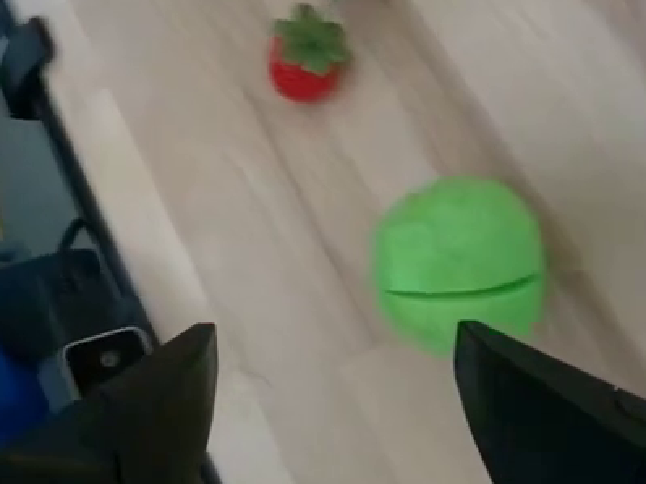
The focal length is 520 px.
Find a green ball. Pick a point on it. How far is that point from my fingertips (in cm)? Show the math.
Where the fingertips would meet: at (334, 343), depth ~ 10.9 cm
Green ball: at (460, 264), depth ~ 13.3 cm
Forward = object depth - fingertip depth = 13.3 - 10.9 = 2.4 cm
Right of the fingertips ~ 3.4 cm
Down from the fingertips ~ -1.6 cm
Straight-line distance = sqrt(forward**2 + right**2 + down**2) = sqrt(2.4**2 + 3.4**2 + (-1.6)**2) = 4.5 cm
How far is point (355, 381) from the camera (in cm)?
19.8
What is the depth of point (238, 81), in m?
0.214
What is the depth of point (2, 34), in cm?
31.4
